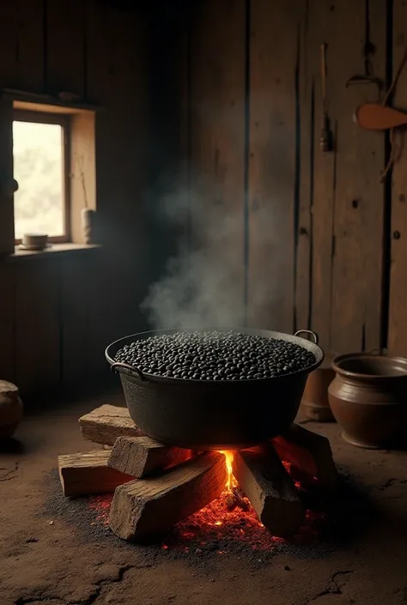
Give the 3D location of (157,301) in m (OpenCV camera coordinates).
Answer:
(-0.37, -0.01, 5.70)

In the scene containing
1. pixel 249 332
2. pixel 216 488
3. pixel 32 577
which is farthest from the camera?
pixel 249 332

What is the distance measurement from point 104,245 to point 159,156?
874mm

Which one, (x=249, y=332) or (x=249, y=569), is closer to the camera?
(x=249, y=569)

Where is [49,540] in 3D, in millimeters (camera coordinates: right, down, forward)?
(-636, 982, 2953)

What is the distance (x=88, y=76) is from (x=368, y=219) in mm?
2160

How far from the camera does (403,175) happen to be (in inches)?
171

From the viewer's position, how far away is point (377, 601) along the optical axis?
254 cm

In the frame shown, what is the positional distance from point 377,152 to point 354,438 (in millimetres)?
1756

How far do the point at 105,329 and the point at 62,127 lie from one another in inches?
59.2

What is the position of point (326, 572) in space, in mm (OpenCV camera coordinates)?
(467, 1026, 2715)

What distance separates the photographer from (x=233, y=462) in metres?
3.25

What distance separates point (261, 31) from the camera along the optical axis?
4898mm

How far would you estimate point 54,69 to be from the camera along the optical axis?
4.70 meters

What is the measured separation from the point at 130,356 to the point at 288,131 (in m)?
2.31

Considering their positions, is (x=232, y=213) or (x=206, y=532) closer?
(x=206, y=532)

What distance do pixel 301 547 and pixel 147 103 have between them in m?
3.72

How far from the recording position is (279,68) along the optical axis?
484cm

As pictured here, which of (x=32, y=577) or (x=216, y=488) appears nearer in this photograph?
(x=32, y=577)

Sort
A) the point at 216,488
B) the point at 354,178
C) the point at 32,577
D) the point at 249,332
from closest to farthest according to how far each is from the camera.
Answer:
1. the point at 32,577
2. the point at 216,488
3. the point at 249,332
4. the point at 354,178

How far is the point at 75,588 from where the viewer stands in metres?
2.60

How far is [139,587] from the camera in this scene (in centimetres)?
262

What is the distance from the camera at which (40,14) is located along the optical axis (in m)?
4.59
